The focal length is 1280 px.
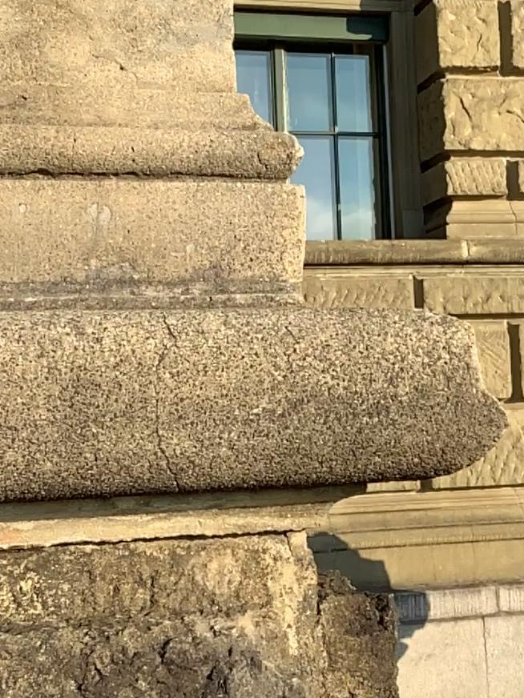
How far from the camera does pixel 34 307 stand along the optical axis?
1.06 metres

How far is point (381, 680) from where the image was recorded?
118 centimetres

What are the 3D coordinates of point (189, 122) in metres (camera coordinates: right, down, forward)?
(-0.07, -0.21, 1.16)

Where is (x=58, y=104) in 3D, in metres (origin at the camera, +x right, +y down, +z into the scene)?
(-0.18, -0.22, 1.15)

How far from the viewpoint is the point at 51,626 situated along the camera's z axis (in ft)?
3.44

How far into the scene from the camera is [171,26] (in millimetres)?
1191

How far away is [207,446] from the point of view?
1.00 m

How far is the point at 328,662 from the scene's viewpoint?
1165 mm

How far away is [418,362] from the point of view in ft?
3.31

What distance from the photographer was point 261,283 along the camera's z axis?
1138mm

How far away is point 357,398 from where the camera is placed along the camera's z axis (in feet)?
3.28
